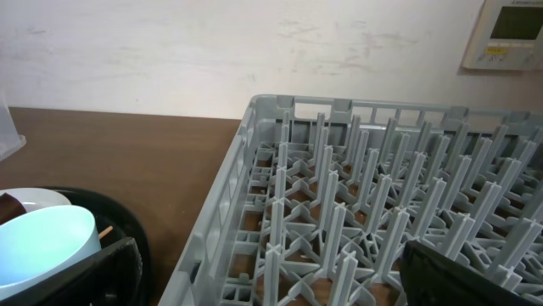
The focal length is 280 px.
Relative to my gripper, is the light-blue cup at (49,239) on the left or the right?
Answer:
Left.
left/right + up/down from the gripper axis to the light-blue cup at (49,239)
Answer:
189 millimetres to the left, then 94 millimetres down.
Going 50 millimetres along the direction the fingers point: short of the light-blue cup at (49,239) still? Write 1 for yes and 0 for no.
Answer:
1
